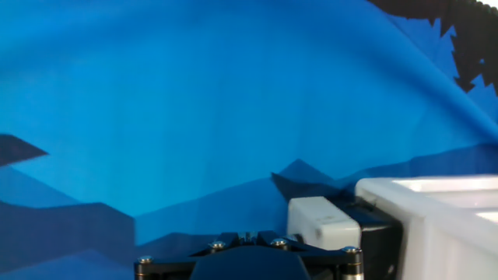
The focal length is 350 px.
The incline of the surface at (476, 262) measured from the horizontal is 81°.
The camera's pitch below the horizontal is 76°.
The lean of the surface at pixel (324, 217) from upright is 3°.
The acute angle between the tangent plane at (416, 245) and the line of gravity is 14°.
